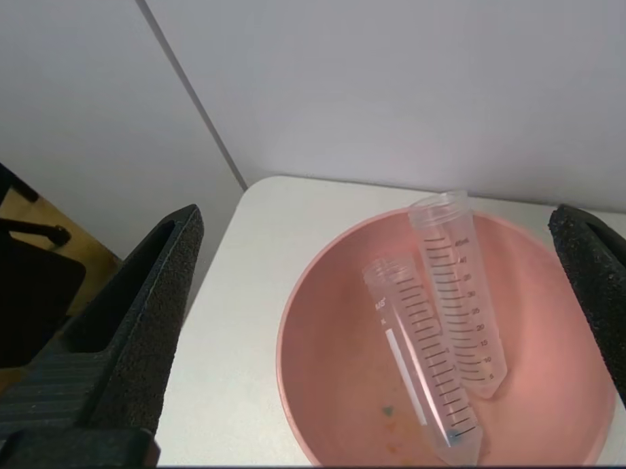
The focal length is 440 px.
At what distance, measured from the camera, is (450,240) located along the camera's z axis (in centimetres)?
21.6

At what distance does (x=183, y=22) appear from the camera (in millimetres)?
262

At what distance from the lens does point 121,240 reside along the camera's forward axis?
2.330 feet

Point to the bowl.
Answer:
(332, 399)

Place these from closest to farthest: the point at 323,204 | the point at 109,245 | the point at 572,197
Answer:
the point at 572,197, the point at 323,204, the point at 109,245

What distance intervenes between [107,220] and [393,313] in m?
0.513

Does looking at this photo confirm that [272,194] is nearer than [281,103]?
No

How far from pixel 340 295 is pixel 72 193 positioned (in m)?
0.477

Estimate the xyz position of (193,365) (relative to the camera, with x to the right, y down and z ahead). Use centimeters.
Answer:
(-8.2, 9.0, 30.8)

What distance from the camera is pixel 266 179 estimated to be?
37.7cm

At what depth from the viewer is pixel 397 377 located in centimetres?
25.8

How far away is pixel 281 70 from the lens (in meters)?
0.271

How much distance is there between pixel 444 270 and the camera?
219mm

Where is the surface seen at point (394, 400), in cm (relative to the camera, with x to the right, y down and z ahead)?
(4.8, 9.7, 25.3)

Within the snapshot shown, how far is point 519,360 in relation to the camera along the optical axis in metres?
0.235

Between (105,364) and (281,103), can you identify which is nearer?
(105,364)

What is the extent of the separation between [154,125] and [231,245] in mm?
120

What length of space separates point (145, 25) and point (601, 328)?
28.6cm
